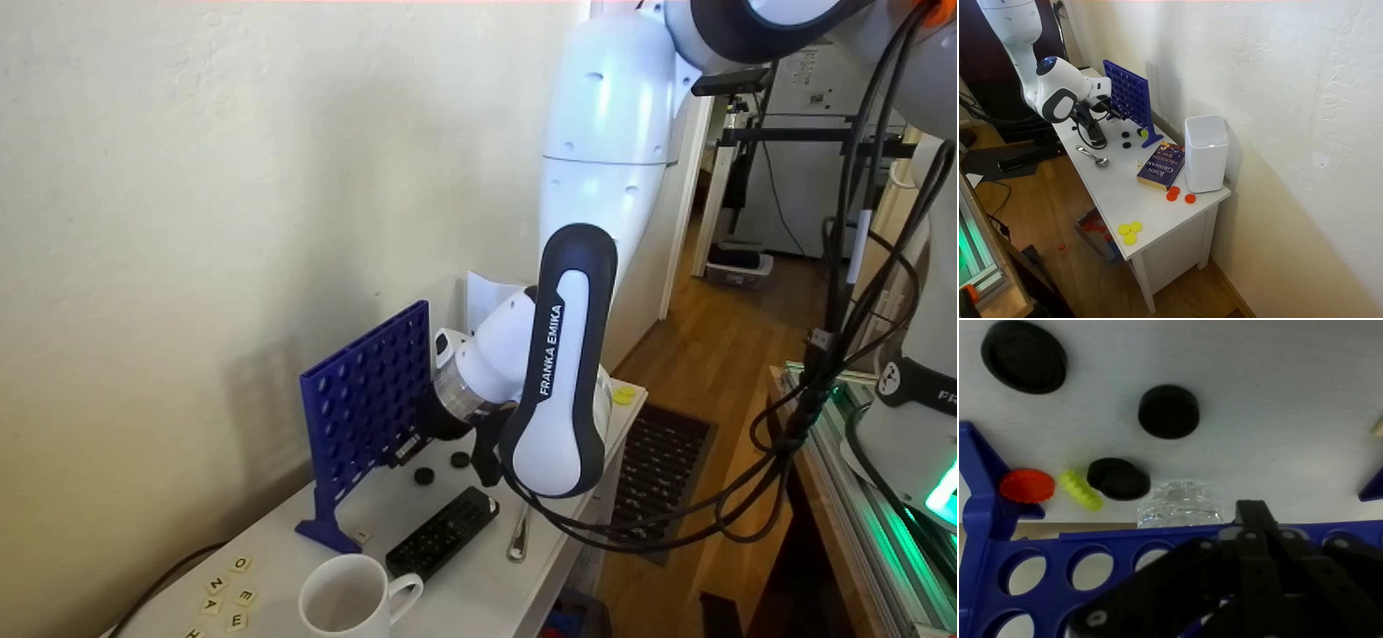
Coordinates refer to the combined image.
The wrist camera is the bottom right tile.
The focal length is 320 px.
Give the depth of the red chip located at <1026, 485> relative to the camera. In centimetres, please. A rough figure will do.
21 centimetres
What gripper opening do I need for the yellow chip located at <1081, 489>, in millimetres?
15 millimetres
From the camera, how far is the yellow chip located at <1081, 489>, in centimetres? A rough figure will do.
22 centimetres
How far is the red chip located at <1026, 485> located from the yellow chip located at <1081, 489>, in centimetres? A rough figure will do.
3 centimetres
